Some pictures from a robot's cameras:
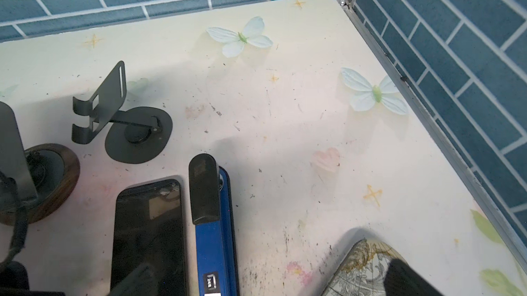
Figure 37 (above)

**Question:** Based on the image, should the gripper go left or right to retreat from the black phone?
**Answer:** right

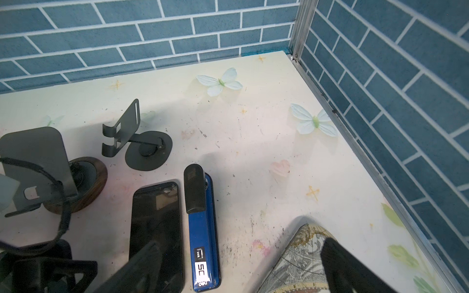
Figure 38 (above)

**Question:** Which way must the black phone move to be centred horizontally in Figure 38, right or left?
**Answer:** right

